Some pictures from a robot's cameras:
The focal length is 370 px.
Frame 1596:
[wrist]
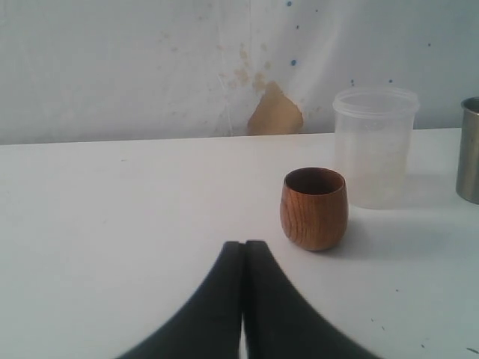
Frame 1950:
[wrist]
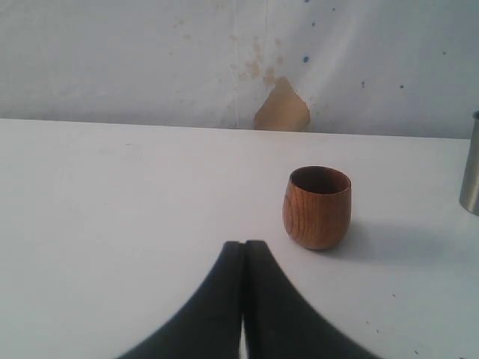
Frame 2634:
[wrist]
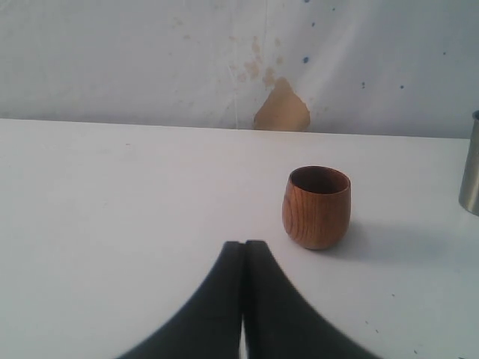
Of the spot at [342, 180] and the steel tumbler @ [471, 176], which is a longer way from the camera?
The steel tumbler @ [471, 176] is further away.

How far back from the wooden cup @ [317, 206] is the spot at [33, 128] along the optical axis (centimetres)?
34.9 cm.

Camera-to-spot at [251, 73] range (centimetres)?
Somewhere near 71.6 cm.

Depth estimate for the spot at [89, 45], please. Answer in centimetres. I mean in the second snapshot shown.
Looks like 72.2 cm.

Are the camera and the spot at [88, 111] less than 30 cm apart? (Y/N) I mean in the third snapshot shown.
N

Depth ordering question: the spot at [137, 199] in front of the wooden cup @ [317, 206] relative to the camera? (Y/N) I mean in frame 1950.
N

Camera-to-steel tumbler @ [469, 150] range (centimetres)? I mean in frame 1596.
The camera is 46.7 cm from the steel tumbler @ [469, 150].

